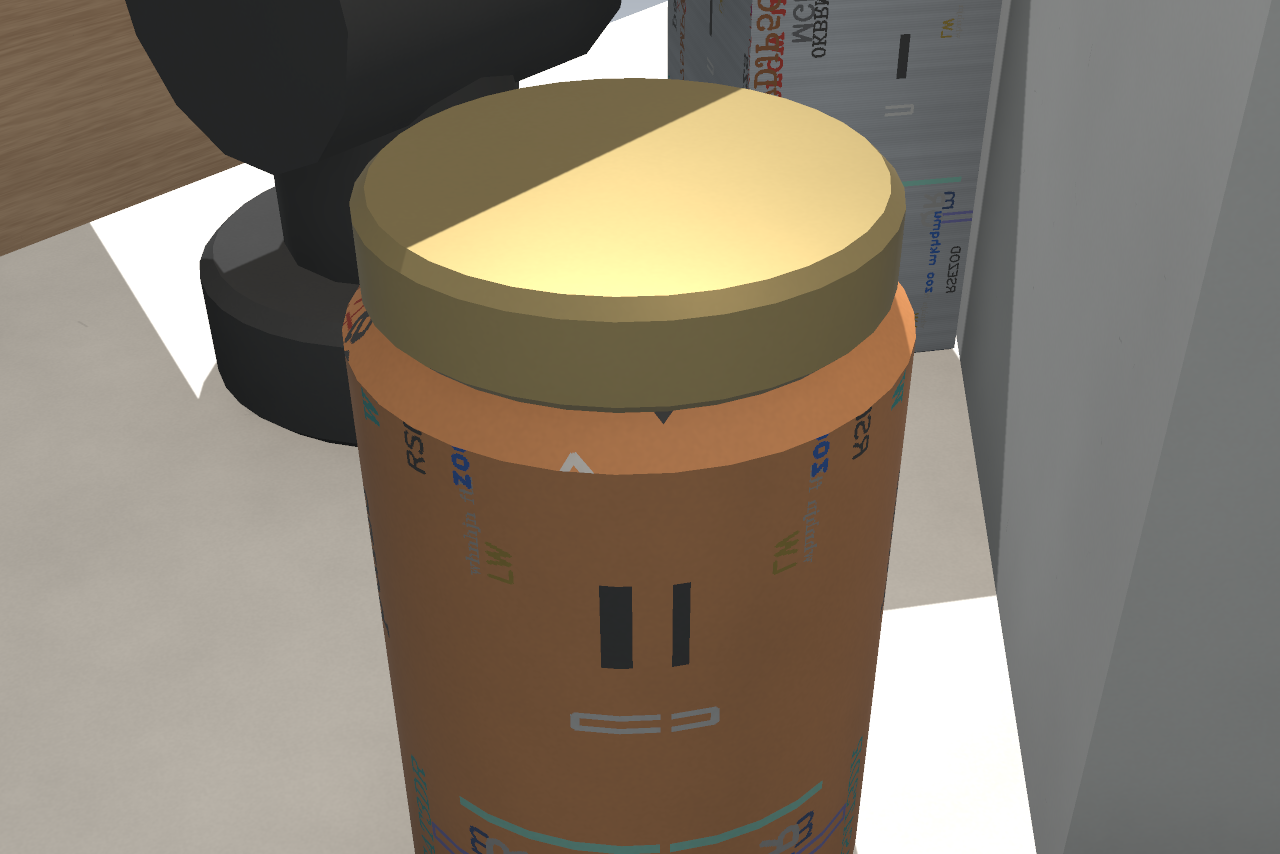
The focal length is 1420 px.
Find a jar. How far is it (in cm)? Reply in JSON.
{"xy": [630, 463], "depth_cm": 16.1}
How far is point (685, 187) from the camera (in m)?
0.177
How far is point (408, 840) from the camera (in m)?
0.249
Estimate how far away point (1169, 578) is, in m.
0.193
